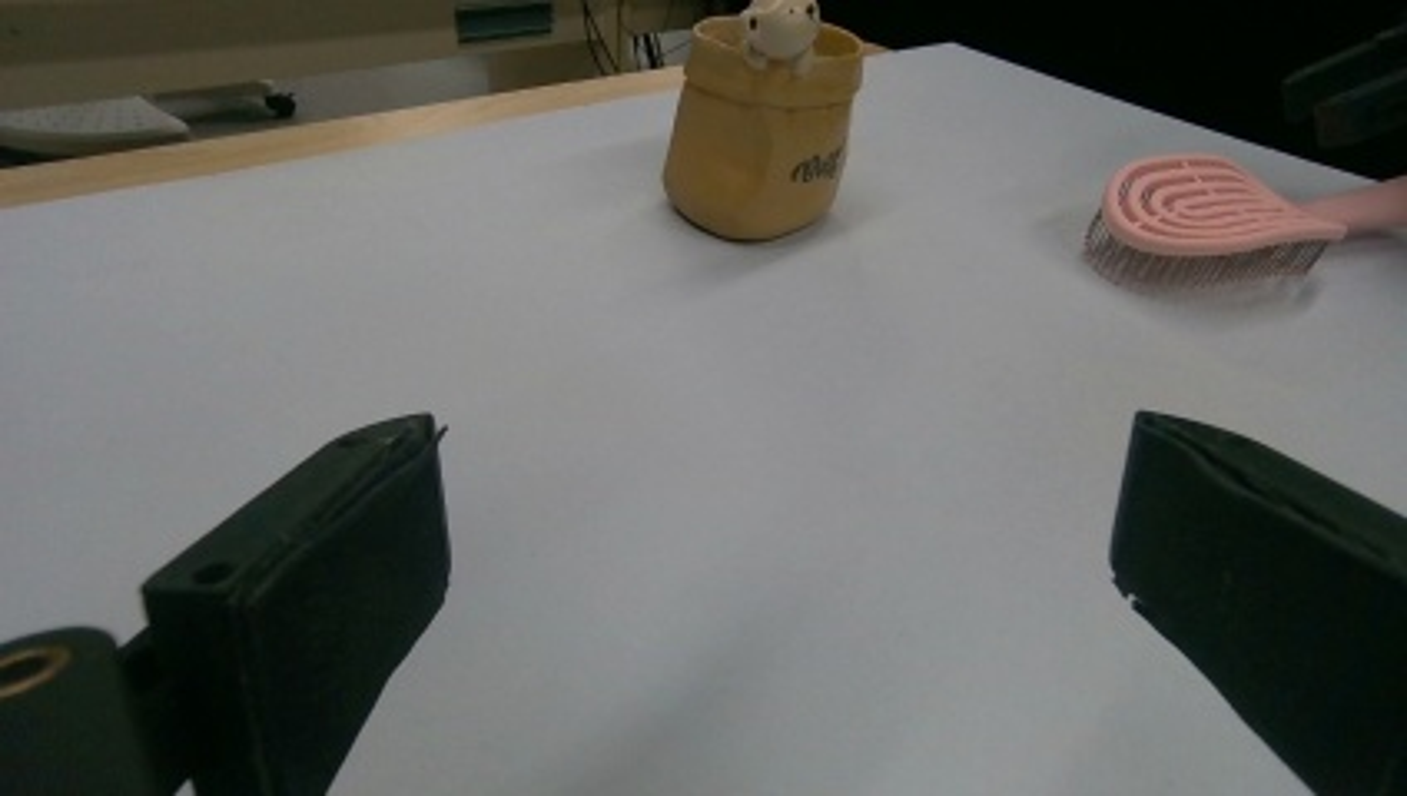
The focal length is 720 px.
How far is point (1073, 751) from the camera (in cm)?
15.8
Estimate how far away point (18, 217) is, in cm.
28.0
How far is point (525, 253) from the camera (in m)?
0.296
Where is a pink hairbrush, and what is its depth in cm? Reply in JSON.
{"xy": [1192, 227], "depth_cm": 31.6}
